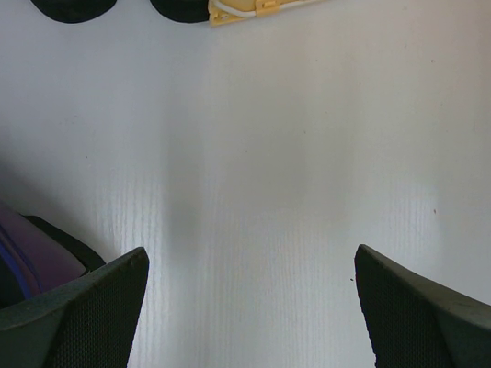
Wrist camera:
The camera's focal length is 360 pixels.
In order to align with the black shoe near [68, 5], should the arm translate left or right?
=> left
What is the distance between the camera and the black shoe near [68, 5]? Report lengths in inches.
=> 10 in
